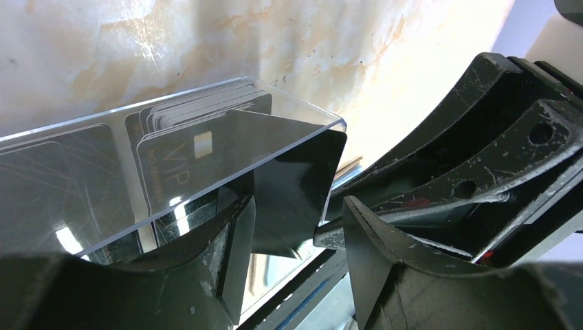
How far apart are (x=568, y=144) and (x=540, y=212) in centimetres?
3.6

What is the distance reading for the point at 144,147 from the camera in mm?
105

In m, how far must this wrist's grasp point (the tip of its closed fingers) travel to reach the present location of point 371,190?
0.044

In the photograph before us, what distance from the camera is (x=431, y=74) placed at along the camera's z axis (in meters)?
0.378

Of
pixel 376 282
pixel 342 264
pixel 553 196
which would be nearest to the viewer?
pixel 376 282

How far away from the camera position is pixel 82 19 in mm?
95

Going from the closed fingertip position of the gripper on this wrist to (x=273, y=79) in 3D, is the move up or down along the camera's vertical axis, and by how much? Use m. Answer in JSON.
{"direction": "up", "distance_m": 0.069}

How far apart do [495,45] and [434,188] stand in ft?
2.096

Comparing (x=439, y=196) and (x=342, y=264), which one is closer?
(x=439, y=196)

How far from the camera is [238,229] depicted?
11.1 cm

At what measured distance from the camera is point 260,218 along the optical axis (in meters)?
0.151

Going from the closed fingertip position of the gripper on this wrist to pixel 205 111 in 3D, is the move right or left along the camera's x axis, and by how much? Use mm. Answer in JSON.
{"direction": "left", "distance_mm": 39}

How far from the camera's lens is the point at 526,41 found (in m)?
0.576

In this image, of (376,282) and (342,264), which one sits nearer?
(376,282)

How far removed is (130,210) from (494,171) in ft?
0.424

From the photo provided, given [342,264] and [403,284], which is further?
[342,264]

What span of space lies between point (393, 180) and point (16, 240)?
150mm

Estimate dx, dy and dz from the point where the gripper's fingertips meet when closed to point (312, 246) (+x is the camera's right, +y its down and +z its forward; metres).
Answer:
(0.009, 0.027, 0.018)

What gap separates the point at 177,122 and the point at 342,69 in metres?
0.142

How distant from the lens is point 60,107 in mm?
103

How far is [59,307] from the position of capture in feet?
0.108

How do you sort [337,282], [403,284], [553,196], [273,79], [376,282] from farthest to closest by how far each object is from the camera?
[337,282] → [273,79] → [553,196] → [376,282] → [403,284]

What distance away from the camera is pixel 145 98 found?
4.85 inches

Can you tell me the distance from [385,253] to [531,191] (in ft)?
0.259

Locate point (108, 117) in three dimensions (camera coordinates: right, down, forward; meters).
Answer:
(-0.072, -0.018, 0.113)

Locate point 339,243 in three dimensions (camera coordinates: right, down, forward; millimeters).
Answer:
(23, 41, 156)

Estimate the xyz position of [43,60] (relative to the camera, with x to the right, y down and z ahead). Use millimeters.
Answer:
(-80, -33, 93)
